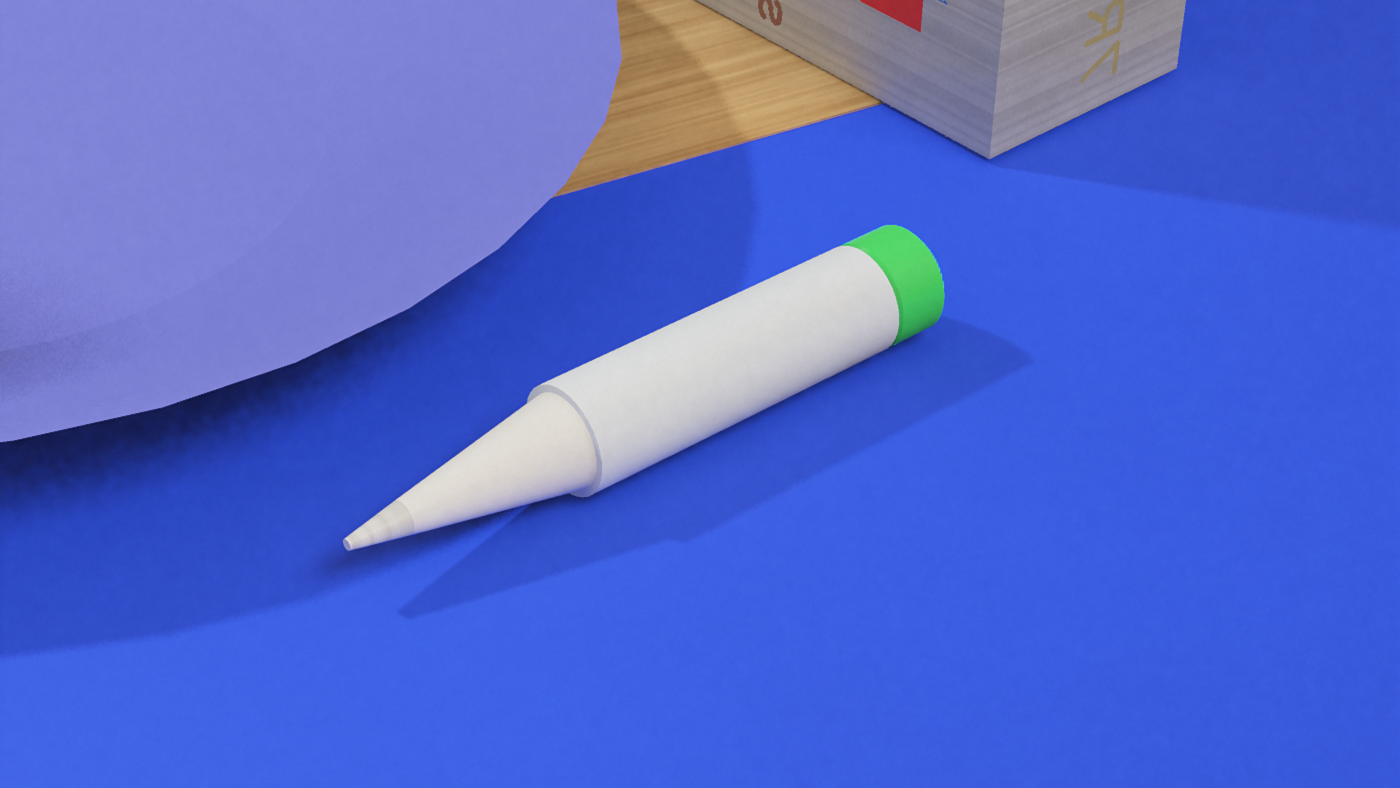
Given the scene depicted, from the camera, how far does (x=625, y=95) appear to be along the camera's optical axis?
0.519 m

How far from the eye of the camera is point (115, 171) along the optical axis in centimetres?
48.6

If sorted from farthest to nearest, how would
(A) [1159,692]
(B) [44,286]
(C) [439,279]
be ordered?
1. (B) [44,286]
2. (C) [439,279]
3. (A) [1159,692]

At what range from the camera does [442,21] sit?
0.514m

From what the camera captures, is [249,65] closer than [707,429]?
No

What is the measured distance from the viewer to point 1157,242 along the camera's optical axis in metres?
0.485

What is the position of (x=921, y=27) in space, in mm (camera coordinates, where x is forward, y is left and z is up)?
(503, -38, 63)

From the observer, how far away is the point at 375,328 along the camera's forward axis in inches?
18.06

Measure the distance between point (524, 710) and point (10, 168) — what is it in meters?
0.156

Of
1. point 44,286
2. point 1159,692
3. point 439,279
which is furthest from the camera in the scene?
point 44,286

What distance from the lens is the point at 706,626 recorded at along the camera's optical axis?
0.402 meters

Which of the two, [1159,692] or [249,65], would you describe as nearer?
[1159,692]

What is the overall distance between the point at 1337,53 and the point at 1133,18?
0.049 m

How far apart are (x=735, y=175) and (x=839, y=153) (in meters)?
0.020

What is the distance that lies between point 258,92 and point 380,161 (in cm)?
3.7

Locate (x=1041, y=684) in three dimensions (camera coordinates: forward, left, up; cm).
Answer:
(39.4, -4.6, -3.9)

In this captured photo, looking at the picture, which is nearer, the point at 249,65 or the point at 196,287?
the point at 196,287

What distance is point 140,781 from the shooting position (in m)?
0.374

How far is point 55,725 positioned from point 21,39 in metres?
0.179

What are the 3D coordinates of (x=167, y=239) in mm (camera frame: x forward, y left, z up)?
(470, 86, 25)

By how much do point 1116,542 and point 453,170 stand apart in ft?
0.410

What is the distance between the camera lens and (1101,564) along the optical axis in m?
0.415

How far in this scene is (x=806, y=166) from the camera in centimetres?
50.2
